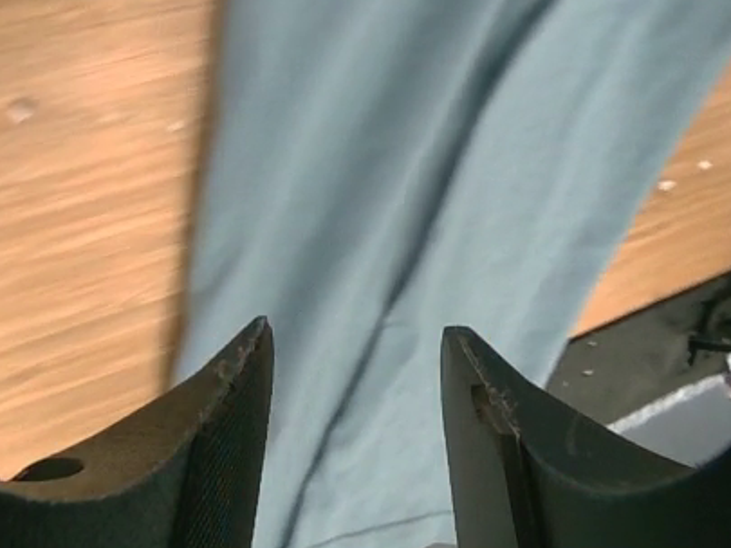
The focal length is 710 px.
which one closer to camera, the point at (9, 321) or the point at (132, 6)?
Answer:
point at (132, 6)
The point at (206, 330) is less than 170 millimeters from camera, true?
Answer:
No.
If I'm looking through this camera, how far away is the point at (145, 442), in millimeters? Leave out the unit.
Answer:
85
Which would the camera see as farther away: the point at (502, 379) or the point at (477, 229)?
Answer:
point at (477, 229)
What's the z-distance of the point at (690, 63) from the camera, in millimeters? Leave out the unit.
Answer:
299
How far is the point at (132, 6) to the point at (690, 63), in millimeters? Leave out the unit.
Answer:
230
